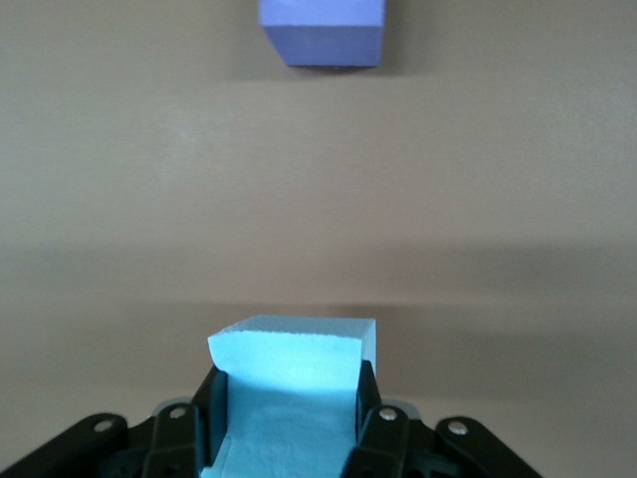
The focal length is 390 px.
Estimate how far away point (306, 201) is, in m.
0.255
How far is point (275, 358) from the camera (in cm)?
13.3
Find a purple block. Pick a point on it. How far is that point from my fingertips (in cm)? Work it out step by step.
Where the fingertips would meet: pixel (295, 380), depth: about 16.4 cm
Purple block: pixel (311, 32), depth: about 19.0 cm
Ahead = object depth - fingertip depth = 19.0 - 16.4 = 2.6 cm
Right of the fingertips: about 0.6 cm
Down from the fingertips: about -16.3 cm
Distance = sqrt(ahead^2 + right^2 + down^2) = sqrt(2.6^2 + 0.6^2 + (-16.3)^2) = 16.5 cm
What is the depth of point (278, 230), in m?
0.260
